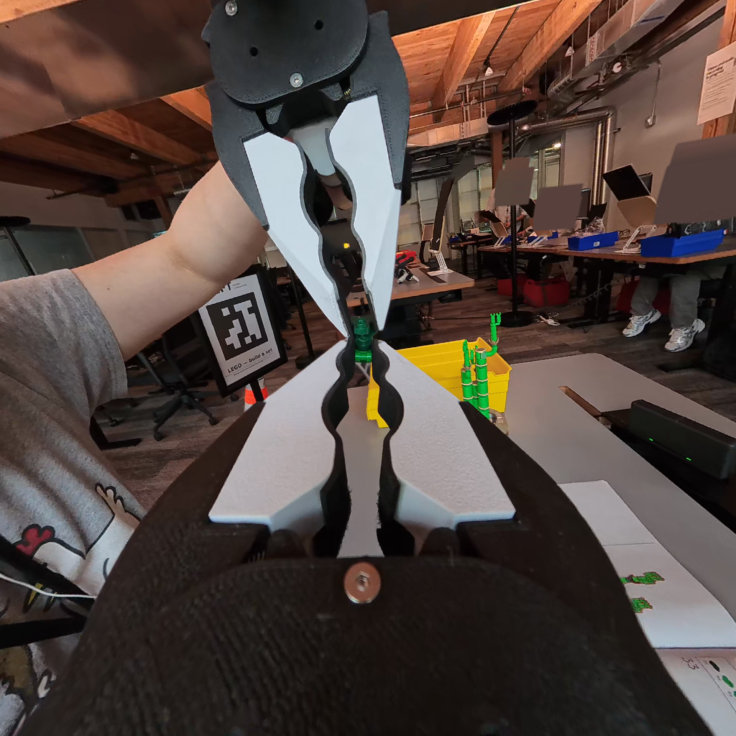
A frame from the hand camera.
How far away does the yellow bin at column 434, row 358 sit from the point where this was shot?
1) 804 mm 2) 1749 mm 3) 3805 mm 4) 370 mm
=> 1
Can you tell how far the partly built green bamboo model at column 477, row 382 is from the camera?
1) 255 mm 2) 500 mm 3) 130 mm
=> 2
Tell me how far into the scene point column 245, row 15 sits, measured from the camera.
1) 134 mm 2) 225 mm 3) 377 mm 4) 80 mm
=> 1
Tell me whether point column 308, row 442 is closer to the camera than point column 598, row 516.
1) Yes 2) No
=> 1
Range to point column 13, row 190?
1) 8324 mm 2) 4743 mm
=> 2
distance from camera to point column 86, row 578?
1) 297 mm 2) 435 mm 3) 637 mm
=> 1
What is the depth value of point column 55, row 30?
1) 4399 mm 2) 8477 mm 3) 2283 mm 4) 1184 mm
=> 3
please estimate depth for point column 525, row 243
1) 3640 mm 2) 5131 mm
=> 1
